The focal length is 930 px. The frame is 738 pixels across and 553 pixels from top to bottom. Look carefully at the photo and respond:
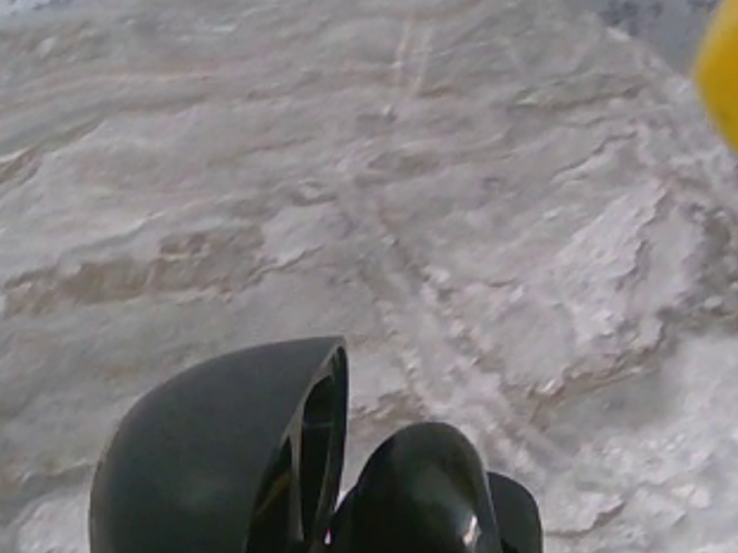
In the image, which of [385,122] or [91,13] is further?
[91,13]

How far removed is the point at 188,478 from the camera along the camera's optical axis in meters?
0.066

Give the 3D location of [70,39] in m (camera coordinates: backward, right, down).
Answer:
(-0.553, -0.174, -0.138)

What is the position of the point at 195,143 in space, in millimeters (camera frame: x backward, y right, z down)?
(-500, -91, -70)

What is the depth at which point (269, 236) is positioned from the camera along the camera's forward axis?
0.454 m

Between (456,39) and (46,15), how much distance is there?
0.260 m

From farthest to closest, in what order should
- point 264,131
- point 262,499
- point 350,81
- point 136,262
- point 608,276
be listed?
1. point 350,81
2. point 264,131
3. point 608,276
4. point 136,262
5. point 262,499

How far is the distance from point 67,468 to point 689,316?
0.300 meters

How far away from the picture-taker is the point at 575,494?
0.368 meters

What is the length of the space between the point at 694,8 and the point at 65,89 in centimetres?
47.6

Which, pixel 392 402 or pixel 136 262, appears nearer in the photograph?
pixel 392 402

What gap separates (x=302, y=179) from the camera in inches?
19.37

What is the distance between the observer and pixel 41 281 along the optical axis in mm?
408

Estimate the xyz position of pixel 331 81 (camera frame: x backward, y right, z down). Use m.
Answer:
(-0.567, -0.023, -0.116)

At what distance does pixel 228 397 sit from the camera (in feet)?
0.252

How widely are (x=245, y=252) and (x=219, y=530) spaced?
38.4 centimetres

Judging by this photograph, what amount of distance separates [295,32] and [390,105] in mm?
93

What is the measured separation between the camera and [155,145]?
0.492 m

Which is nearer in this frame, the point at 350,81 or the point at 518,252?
the point at 518,252

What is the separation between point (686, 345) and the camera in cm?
44.5

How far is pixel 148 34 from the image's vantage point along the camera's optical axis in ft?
1.875

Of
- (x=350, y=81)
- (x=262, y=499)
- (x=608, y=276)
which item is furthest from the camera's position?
(x=350, y=81)

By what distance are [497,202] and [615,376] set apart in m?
0.126
